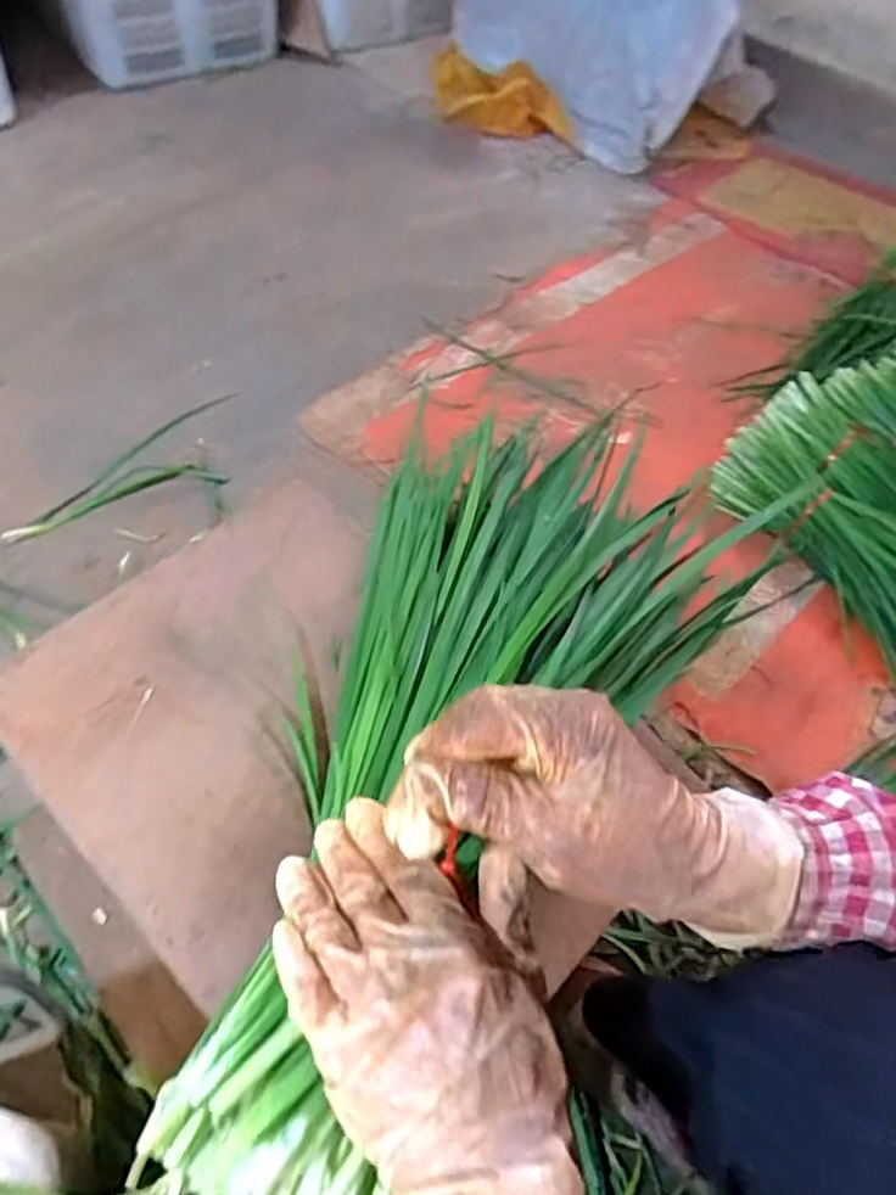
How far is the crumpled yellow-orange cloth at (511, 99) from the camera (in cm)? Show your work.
Endpoints: (431, 80), (569, 118)
True size: about 28.8 cm
Apparent size = sqrt((569 - 431)^2 + (118 - 80)^2) = 143 px
Focal length: about 750 px
Depth = focal length * true size / apparent size = 750 * 28.8 / 143 = 151.0 cm
